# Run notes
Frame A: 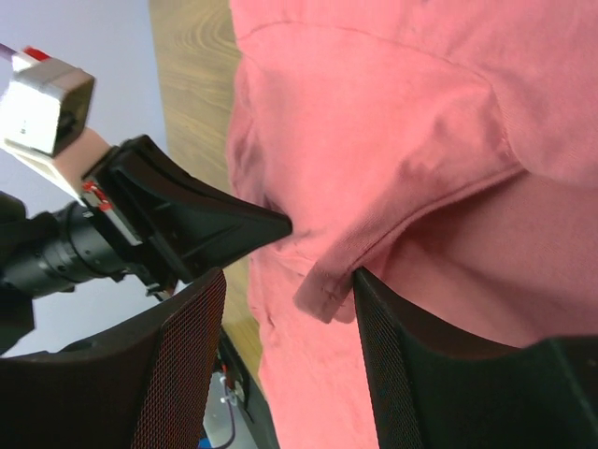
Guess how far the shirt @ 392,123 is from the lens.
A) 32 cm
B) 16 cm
B
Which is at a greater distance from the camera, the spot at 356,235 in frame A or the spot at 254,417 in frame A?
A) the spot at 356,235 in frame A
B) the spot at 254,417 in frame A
B
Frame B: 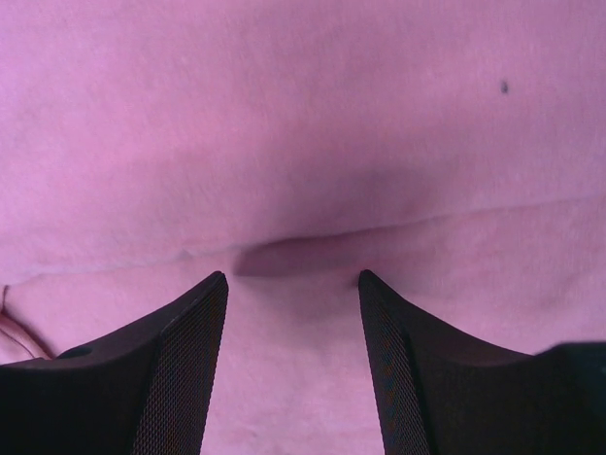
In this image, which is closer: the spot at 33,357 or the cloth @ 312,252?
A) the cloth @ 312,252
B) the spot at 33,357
A
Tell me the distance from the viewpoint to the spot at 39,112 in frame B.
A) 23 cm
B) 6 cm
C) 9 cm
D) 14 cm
D
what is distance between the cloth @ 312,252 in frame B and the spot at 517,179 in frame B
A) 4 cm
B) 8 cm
B
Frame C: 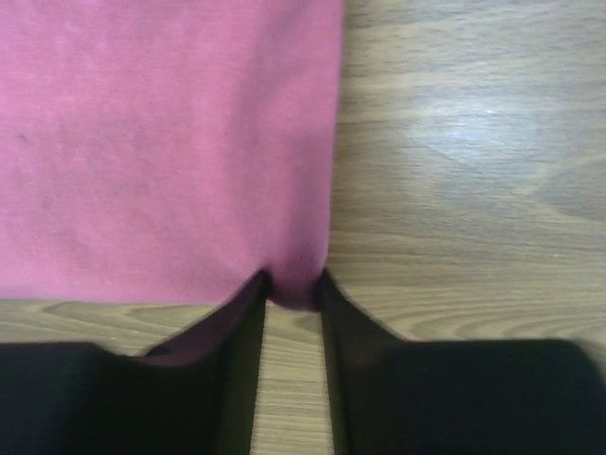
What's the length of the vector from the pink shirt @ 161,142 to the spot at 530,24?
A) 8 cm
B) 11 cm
B
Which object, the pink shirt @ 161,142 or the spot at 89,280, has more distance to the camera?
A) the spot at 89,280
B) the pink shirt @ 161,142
A
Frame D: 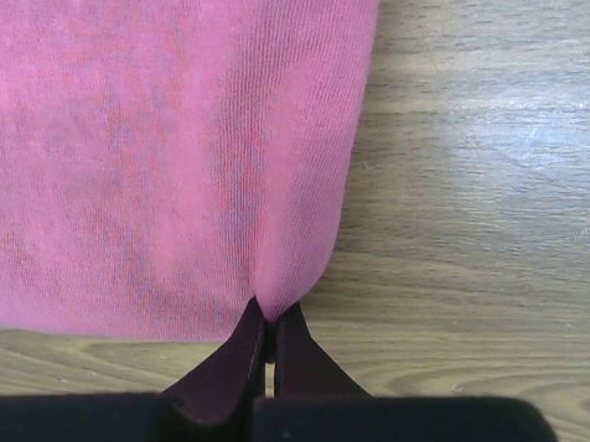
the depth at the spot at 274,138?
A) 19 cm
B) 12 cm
B
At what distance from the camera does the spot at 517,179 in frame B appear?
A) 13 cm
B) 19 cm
A
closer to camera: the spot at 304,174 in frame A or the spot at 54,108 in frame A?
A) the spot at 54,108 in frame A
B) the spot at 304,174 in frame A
A
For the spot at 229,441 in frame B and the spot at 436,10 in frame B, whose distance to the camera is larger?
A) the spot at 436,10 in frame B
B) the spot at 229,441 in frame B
B
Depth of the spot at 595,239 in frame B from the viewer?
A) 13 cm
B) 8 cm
A
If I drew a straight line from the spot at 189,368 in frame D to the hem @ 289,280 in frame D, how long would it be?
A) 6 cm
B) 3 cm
A
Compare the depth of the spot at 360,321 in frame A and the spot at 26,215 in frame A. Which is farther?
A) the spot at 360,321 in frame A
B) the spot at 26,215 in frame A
B
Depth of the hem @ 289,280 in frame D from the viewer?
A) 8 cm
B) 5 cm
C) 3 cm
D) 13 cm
D
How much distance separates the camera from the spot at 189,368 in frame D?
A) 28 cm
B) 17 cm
B
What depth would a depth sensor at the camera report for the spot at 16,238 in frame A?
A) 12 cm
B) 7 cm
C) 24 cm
C
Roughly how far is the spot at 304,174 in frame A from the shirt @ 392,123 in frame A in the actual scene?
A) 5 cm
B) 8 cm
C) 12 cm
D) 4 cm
B
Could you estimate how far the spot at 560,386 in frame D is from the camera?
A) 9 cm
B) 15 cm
B
